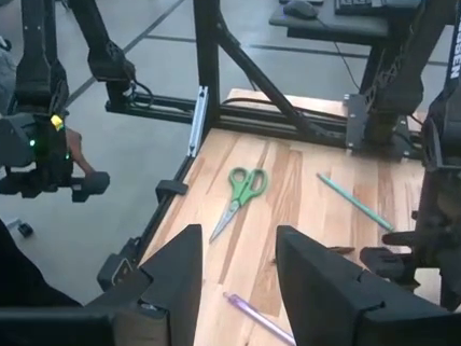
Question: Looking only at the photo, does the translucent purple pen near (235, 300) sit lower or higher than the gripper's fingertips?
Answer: Lower.

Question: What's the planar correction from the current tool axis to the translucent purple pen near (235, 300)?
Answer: Right 1.3 inches, down 11.6 inches.

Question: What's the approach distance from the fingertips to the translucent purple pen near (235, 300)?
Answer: 12.7 inches.

